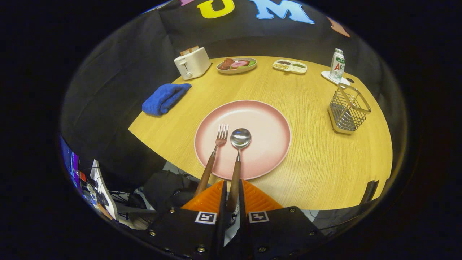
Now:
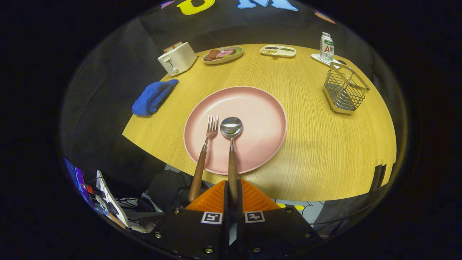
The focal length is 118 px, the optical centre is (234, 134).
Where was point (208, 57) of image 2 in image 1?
[222, 66]
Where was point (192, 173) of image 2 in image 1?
[199, 176]
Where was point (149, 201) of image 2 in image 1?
[141, 198]
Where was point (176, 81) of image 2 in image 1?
[189, 86]
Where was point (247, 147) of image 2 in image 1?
[252, 157]
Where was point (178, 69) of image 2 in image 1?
[192, 74]
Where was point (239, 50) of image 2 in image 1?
[252, 62]
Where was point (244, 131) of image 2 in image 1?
[251, 143]
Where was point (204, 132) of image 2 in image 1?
[214, 139]
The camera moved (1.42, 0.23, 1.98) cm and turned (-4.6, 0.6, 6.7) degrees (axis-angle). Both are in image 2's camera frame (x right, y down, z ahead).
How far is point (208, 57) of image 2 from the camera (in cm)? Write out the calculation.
Same point in image 1: (222, 66)
Lens distortion: too large to triangulate
Depth by eye ≈ 41.7 cm
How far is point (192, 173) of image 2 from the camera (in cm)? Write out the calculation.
Same point in image 1: (199, 176)
Lens distortion: too large to triangulate
Depth by eye ≈ 20.8 cm
